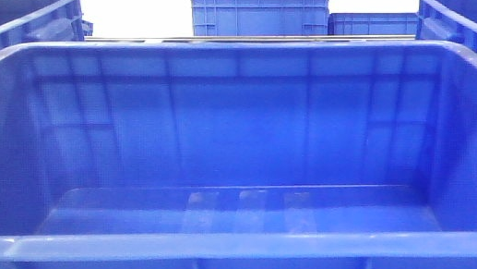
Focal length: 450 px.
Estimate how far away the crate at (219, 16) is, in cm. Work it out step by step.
Actual span ≈ 34.2 cm
Edges: (193, 16), (327, 16)
Span in pixels = 327 − 193 = 134 px
Distance = focal length × actual span ÷ span in pixels = 450 × 34.2 ÷ 134 = 114.9 cm
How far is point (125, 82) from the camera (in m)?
0.43
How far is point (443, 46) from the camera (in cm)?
41.1
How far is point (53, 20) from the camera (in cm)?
57.3
